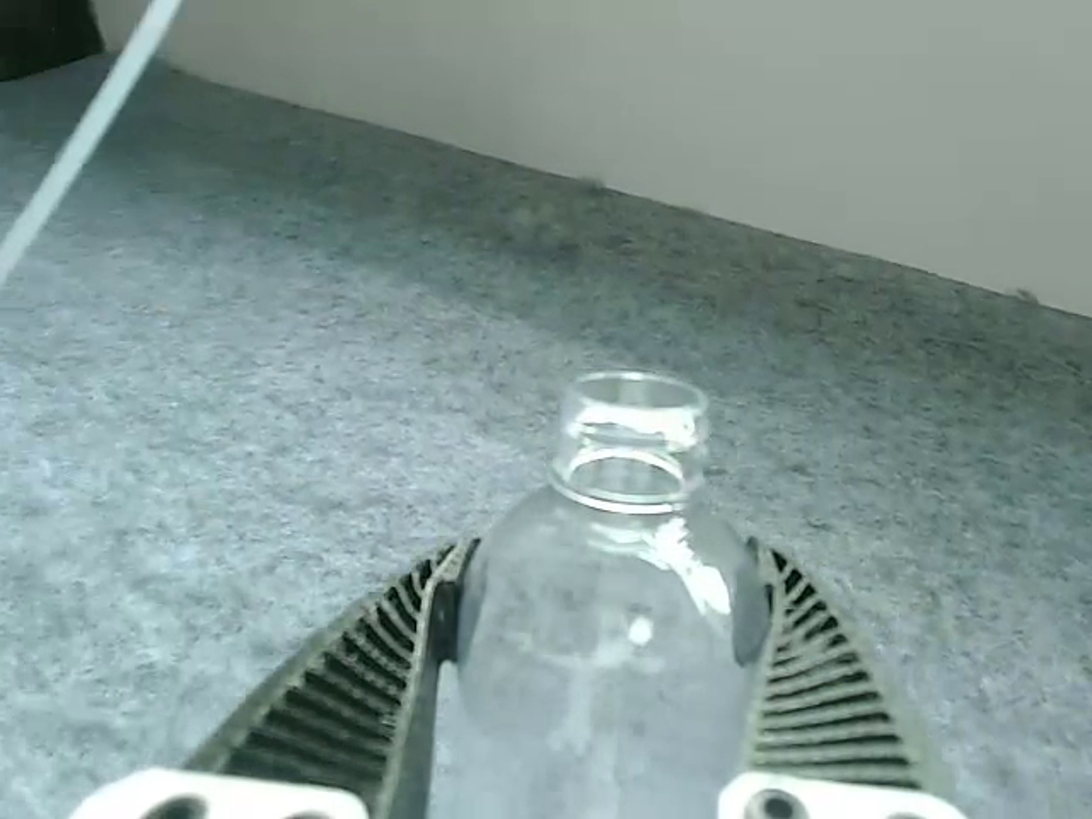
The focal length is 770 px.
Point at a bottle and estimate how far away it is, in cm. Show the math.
Location: (616, 606)
Opposite edges: (463, 592), (769, 603)
Size in the image = √((769 - 463)² + (603 - 592)²) = 306 px
Actual size ≈ 4.1 cm
Distance from the camera = focal length × actual size / size in the image = 770 × 4.1 / 306 = 10.3 cm
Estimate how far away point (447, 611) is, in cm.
10.7
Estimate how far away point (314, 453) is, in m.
0.288
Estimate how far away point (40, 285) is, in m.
0.369
